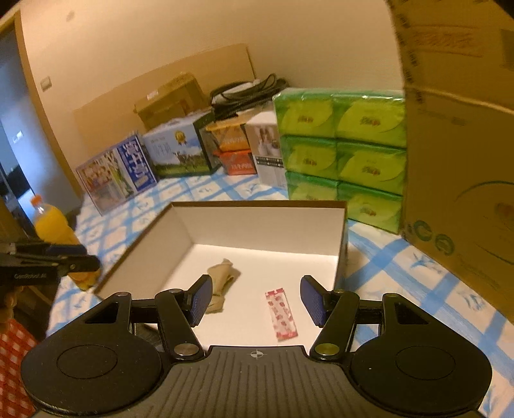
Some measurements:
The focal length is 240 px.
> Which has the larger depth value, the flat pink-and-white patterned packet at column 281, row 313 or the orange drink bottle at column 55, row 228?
The orange drink bottle
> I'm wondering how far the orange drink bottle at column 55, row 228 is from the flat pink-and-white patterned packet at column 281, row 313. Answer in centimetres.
52.6 cm
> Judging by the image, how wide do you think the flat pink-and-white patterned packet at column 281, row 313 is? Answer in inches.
1.3 in
